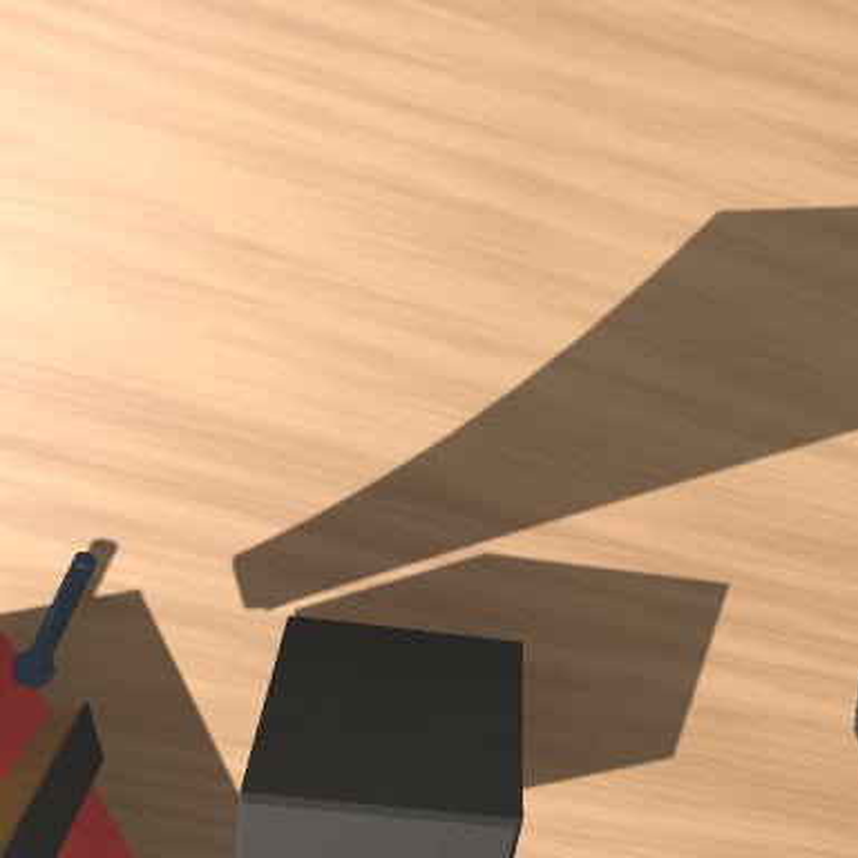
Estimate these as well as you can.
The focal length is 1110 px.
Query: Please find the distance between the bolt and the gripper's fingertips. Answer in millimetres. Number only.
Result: 59
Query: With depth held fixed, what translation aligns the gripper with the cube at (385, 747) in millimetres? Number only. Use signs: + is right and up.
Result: (-11, -3)
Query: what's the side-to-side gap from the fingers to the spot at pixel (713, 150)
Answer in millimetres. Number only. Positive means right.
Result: +27
